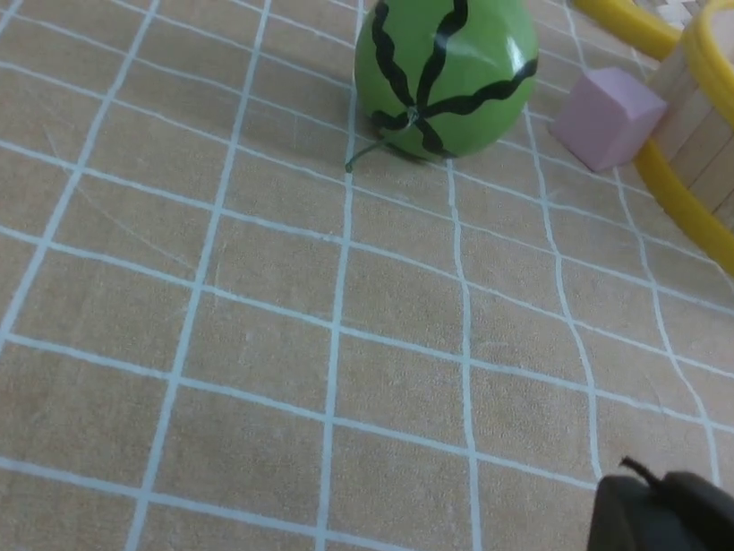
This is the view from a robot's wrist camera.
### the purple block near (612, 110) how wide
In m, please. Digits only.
0.04

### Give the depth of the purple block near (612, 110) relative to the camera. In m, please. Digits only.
0.39

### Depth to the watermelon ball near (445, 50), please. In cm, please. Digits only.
30

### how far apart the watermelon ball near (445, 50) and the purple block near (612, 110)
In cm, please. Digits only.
13

